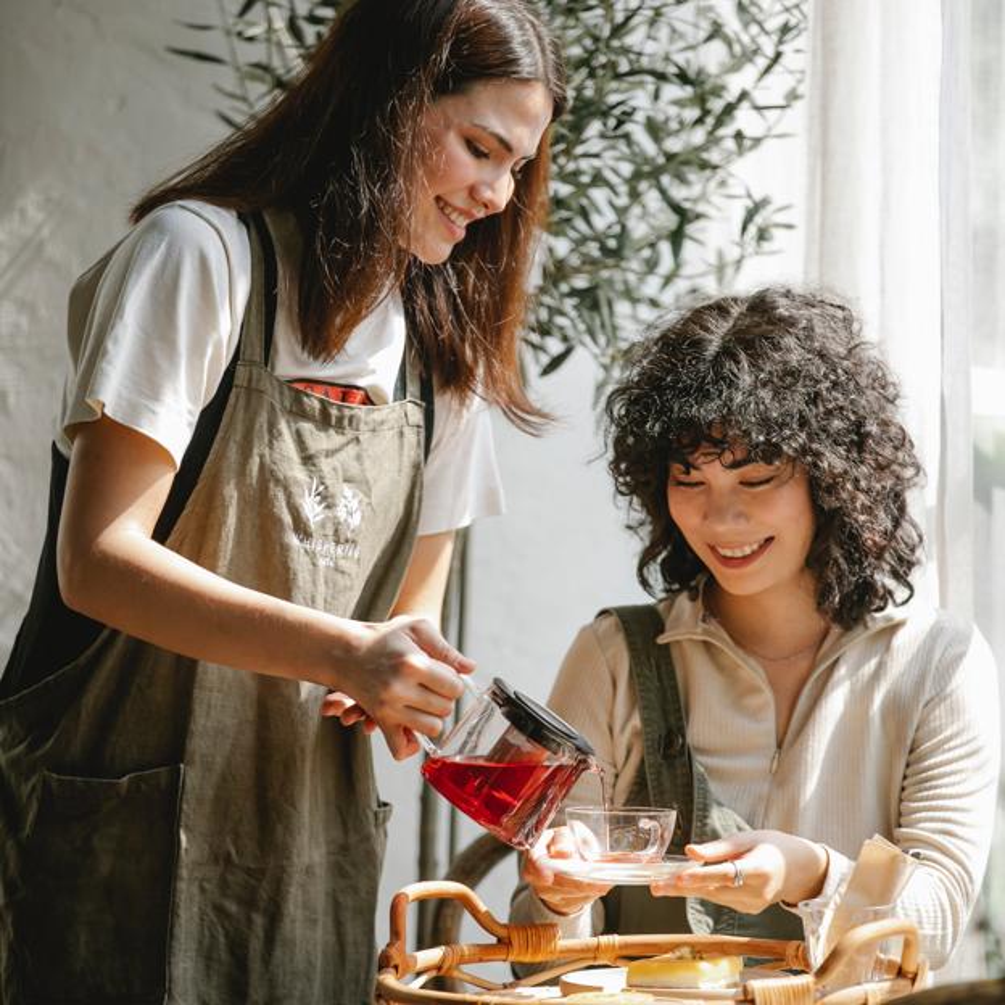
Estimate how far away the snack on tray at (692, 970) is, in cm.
186.9
